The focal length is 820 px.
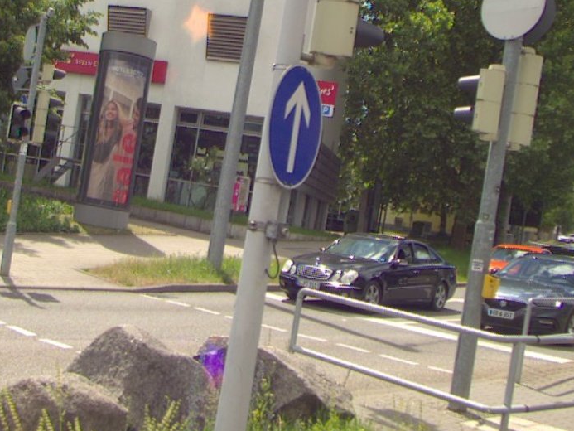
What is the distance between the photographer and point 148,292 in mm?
14093

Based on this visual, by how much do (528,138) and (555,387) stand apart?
3.03 metres

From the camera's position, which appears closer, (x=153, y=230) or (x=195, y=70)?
(x=153, y=230)

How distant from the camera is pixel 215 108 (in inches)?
1108

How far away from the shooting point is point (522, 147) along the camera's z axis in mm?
7744

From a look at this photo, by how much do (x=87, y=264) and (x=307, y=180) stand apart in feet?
39.2

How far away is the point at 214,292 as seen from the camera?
15257 mm

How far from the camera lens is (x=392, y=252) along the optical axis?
16853 millimetres

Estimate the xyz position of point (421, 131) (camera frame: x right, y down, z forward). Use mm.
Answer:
(4931, -3057, 31839)

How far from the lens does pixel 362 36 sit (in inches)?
165

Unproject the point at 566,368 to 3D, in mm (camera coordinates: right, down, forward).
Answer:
(3337, 1787, 10536)

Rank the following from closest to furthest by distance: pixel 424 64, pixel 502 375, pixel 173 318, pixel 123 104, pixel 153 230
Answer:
pixel 502 375, pixel 173 318, pixel 123 104, pixel 153 230, pixel 424 64

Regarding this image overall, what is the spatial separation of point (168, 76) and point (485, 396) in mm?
21895

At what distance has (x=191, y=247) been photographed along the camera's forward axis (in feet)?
65.5

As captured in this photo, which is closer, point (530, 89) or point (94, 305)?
point (530, 89)

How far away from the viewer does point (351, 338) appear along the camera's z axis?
454 inches

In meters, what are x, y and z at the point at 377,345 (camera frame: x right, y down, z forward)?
(1.18, 1.69, 11.34)

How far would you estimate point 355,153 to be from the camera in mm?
46341

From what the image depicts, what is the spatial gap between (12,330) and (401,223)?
73078mm

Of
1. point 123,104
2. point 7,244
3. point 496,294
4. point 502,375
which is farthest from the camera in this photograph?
point 123,104

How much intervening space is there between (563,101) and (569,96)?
1.16 m

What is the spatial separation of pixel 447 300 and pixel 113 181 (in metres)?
8.45

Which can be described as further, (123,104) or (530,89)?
(123,104)
